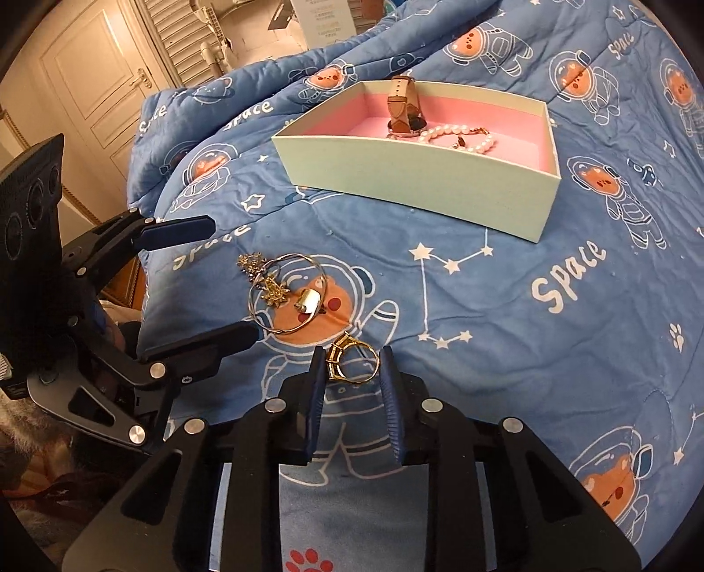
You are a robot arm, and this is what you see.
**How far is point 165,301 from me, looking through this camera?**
16.8 cm

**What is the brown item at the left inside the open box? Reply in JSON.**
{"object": "watch"}

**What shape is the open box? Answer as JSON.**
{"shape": "rectangular"}

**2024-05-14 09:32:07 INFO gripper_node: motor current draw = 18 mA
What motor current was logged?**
The logged motor current was 18 mA.

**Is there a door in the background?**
Yes, at the upper left.

